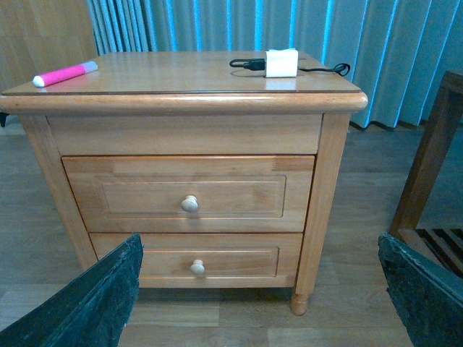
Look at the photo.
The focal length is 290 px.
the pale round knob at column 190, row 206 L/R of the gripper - Left
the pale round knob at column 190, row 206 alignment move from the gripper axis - 7.1 centimeters left, 18.5 centimeters down
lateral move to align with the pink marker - 26.3 centimeters left
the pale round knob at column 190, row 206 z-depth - 43.3 centimeters
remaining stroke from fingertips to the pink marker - 33.3 centimeters
